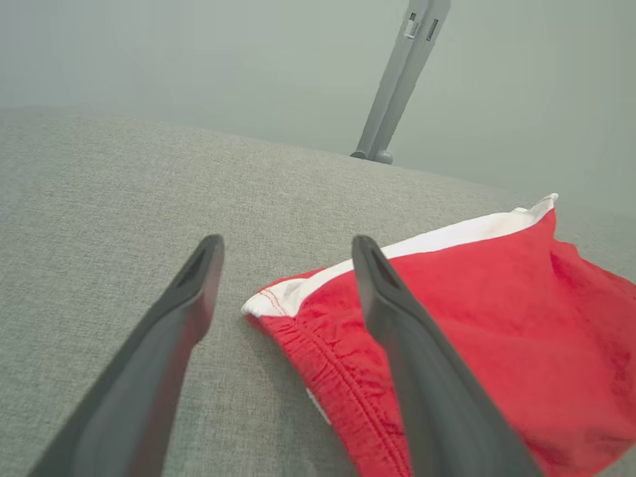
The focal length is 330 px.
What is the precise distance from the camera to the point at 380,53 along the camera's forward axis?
580 mm

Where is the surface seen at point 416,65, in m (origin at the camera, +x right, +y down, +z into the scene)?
(0.180, -0.319, 0.605)

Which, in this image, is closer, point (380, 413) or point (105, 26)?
point (380, 413)

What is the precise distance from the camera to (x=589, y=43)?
598mm

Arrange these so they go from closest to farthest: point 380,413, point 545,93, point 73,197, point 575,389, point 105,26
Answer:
point 380,413
point 575,389
point 73,197
point 105,26
point 545,93

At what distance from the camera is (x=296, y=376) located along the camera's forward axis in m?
0.176

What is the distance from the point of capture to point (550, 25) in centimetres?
57.4

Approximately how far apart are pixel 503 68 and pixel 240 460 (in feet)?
2.414

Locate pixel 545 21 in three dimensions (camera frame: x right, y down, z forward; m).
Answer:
(0.389, -0.372, 0.569)

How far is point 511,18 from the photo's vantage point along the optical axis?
56.2 cm

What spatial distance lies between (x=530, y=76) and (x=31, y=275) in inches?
31.68

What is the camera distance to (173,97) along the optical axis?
60.1 cm

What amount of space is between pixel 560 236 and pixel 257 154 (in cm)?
33.2

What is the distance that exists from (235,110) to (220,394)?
23.24 inches

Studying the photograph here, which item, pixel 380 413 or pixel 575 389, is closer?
pixel 380 413

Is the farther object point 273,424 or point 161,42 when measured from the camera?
point 161,42

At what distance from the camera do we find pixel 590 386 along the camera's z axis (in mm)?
197

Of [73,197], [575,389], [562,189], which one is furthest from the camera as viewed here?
[562,189]

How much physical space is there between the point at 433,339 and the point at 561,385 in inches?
6.71

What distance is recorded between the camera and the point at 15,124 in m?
0.281

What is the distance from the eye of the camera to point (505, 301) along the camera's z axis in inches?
9.36

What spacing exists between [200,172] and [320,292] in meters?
0.170

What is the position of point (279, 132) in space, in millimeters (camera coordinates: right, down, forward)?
(-80, -224, 665)
